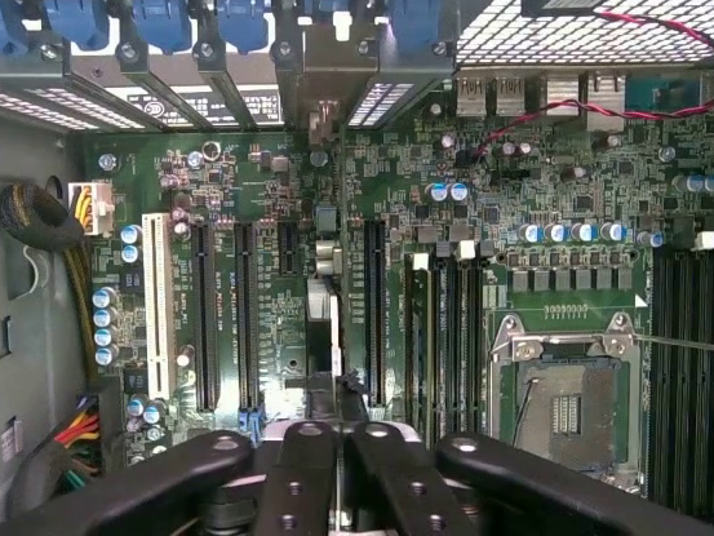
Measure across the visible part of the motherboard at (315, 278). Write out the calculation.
Actual size: about 29.7 cm
Opposite edges: (93, 262), (699, 308)
Apparent size = sqrt((699 - 93)^2 + (308 - 262)^2) = 608 px
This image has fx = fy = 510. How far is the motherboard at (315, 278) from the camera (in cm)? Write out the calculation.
Distance = focal length * actual size / apparent size = 510 * 29.7 / 608 = 24.9 cm
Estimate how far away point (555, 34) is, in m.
0.17
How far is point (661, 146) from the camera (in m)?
0.24
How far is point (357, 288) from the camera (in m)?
0.24
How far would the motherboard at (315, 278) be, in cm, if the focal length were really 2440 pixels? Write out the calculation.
Distance = focal length * actual size / apparent size = 2440 * 29.7 / 608 = 119.2 cm
